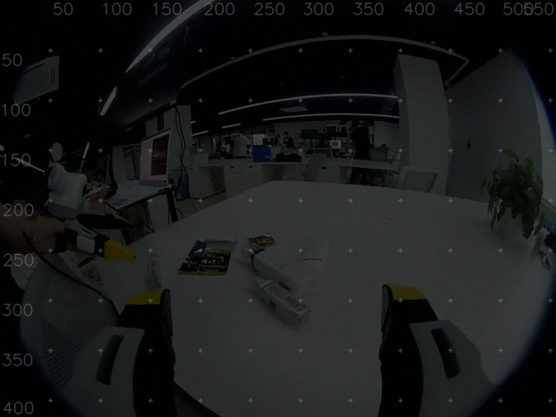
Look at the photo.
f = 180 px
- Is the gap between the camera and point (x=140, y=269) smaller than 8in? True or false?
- false
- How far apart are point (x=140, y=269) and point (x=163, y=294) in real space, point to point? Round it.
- My estimate is 15in.
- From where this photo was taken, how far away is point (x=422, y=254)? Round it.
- About 13in.
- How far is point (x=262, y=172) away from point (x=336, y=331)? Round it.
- Roughly 109in.
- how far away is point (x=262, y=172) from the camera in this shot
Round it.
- 112in from the camera.
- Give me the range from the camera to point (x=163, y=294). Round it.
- About 3in.
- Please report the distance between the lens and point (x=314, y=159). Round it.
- Depth: 89in.
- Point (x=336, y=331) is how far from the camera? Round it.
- 8in.
